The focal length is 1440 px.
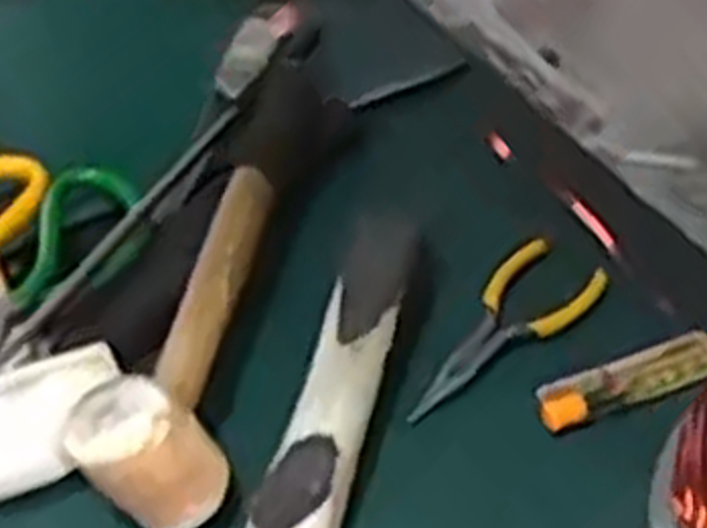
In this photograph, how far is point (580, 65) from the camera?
2.01 metres

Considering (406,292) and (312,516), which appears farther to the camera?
(406,292)

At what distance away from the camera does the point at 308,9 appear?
0.86 meters

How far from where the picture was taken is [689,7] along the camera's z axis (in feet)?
6.53

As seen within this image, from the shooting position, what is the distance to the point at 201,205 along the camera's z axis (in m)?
0.72

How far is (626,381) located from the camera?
2.039ft

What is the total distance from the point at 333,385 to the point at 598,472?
0.12 meters

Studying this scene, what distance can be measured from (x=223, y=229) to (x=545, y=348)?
154 millimetres

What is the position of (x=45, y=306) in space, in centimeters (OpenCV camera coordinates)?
(-13.3, 1.9, 64.1)

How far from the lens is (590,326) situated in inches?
25.65

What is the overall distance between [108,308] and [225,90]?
0.539ft

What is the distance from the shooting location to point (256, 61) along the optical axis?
799mm

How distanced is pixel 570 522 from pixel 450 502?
54 mm

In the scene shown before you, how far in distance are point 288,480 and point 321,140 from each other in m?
0.23

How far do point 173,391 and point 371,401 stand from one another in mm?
83

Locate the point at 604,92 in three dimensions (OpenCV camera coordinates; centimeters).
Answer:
(34.7, -23.9, 197.3)

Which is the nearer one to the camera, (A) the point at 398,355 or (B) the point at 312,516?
(B) the point at 312,516

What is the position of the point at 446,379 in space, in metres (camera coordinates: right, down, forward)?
(0.041, 0.051, 0.633)

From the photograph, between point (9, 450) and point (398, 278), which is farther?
point (398, 278)

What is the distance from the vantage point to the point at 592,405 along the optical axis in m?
0.61

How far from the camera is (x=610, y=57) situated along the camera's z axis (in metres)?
2.00
